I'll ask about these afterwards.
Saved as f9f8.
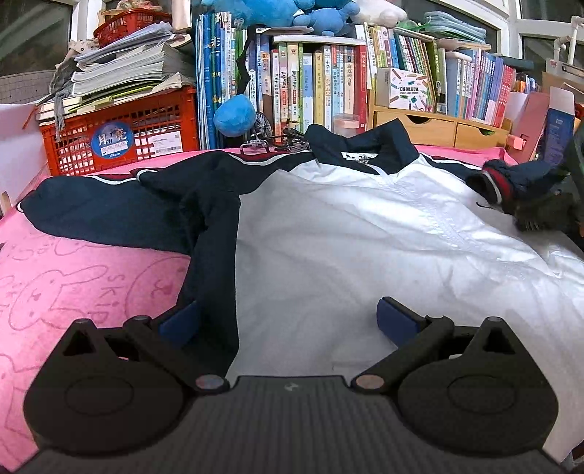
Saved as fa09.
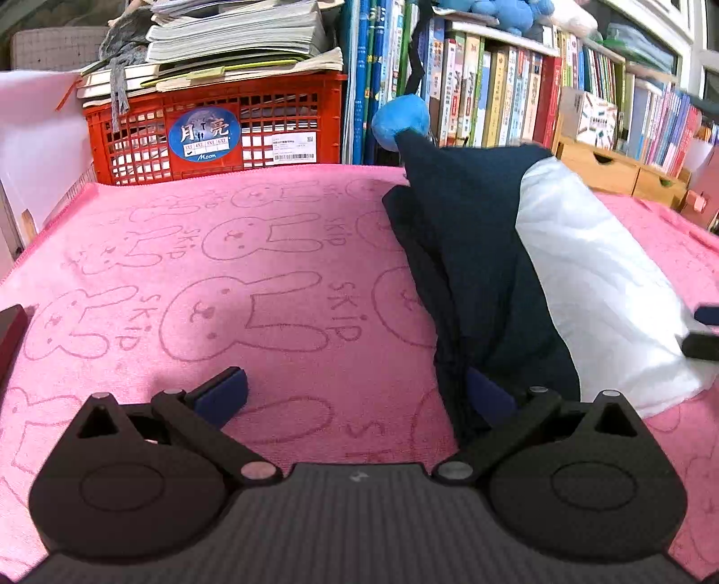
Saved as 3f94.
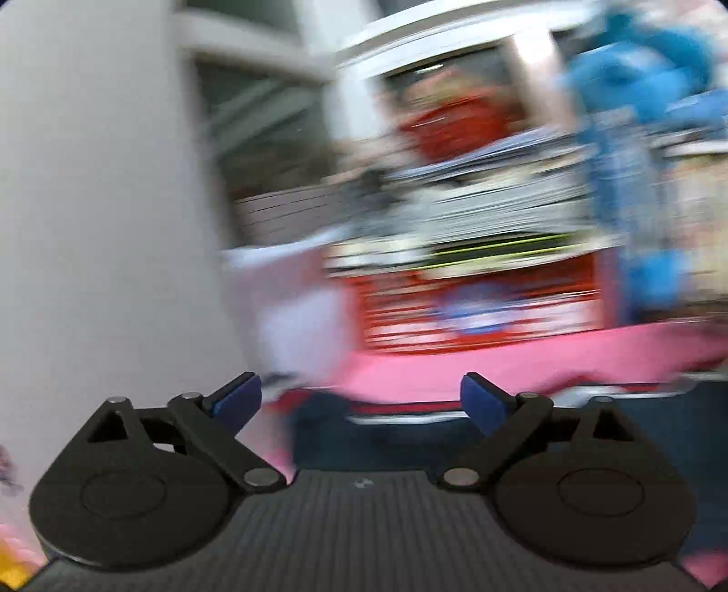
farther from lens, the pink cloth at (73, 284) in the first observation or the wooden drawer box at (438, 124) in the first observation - The wooden drawer box
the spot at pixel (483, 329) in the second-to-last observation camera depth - 15 centimeters
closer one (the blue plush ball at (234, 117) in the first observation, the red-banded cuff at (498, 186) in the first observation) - The red-banded cuff
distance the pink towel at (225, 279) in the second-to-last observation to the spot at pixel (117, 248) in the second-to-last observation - 13 centimeters
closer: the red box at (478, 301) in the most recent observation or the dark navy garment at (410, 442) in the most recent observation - The dark navy garment
